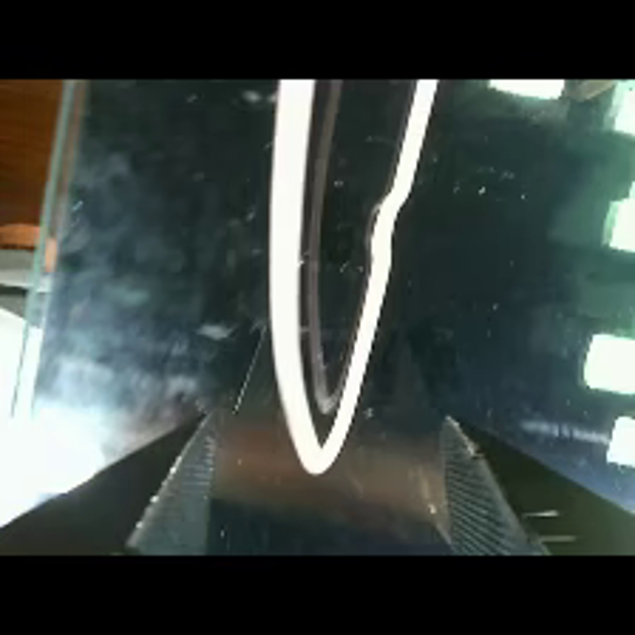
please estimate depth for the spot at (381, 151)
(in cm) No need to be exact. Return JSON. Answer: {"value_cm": 23}
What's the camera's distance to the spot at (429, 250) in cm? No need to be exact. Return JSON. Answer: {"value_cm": 23}
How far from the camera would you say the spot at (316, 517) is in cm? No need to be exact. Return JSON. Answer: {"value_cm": 25}
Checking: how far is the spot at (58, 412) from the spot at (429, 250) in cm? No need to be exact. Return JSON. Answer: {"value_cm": 14}
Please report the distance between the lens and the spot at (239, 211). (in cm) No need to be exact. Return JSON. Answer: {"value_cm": 23}
